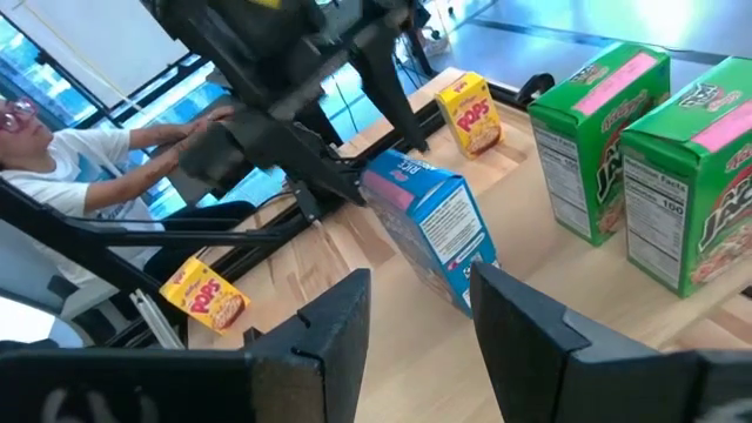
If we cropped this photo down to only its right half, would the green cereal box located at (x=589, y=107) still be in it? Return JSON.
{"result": "yes"}
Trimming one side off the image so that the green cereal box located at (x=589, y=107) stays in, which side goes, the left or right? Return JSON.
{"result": "left"}
